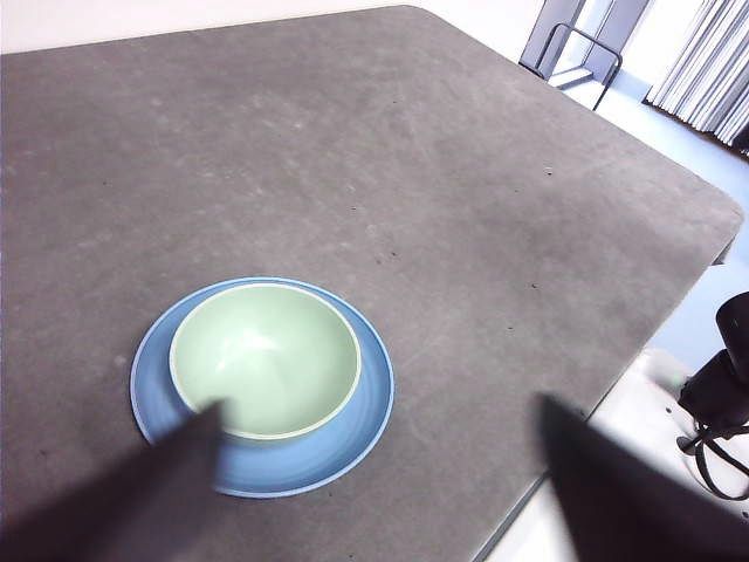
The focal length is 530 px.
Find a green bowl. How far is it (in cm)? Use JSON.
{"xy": [269, 348], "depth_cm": 45.3}
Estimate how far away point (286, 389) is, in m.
0.432
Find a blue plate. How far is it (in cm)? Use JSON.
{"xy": [300, 465], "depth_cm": 39.0}
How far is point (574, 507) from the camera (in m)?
0.086
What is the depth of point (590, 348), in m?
0.560
